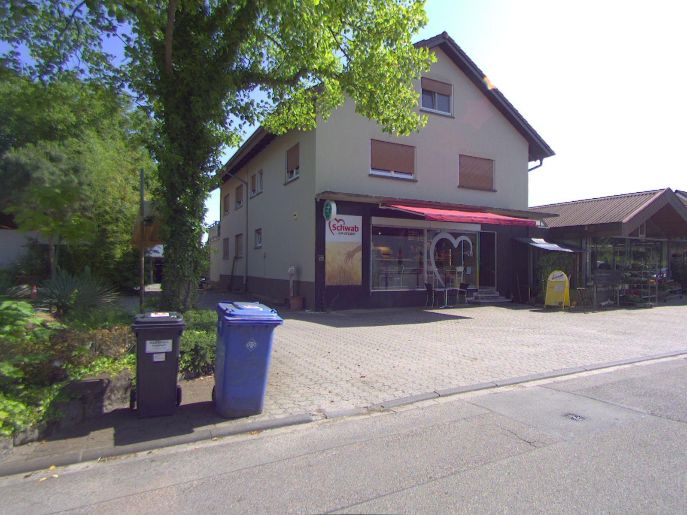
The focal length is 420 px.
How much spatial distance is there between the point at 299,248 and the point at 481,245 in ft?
26.5

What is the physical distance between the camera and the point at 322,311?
13.0 m

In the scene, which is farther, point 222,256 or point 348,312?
point 222,256

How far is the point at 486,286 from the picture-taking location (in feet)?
57.3

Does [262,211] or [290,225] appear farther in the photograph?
[262,211]

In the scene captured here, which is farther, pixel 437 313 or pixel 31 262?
pixel 31 262

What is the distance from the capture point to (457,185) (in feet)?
53.9

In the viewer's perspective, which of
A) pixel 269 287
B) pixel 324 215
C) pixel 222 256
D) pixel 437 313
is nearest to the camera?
pixel 437 313

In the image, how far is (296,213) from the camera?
49.2 feet

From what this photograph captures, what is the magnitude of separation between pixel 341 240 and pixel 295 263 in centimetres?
211

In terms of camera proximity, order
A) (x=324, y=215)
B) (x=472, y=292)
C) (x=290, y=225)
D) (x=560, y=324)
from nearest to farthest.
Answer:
(x=560, y=324)
(x=324, y=215)
(x=290, y=225)
(x=472, y=292)

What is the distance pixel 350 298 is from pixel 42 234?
9.16 metres

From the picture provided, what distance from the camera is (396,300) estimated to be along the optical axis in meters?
15.1

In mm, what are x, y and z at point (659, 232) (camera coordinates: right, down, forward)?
(15420, -1179, 20181)

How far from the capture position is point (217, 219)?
94.7ft

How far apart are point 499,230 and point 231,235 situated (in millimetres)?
14771

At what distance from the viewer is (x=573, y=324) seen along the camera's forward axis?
11189 millimetres

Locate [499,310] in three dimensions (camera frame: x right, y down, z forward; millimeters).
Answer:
(5187, 1684, 13927)

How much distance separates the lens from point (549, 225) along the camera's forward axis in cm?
1850

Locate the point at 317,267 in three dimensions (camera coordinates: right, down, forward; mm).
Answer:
(-847, 316, 13744)

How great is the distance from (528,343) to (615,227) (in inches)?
415

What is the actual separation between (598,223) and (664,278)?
19.4 feet

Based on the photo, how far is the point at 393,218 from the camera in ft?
48.9
